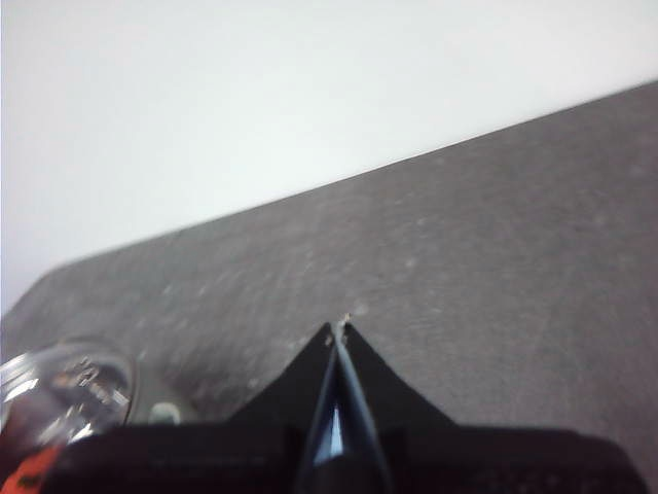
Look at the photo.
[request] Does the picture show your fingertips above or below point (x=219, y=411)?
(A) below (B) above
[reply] B
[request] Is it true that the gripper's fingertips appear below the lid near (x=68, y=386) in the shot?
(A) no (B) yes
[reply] A
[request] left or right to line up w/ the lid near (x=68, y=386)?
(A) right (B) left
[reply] B
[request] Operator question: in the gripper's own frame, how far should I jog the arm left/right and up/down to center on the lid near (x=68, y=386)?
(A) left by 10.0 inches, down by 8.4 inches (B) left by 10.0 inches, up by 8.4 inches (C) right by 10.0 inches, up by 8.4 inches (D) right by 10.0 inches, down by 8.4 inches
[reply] A
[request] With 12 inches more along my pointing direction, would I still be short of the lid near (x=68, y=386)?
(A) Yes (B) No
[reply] B
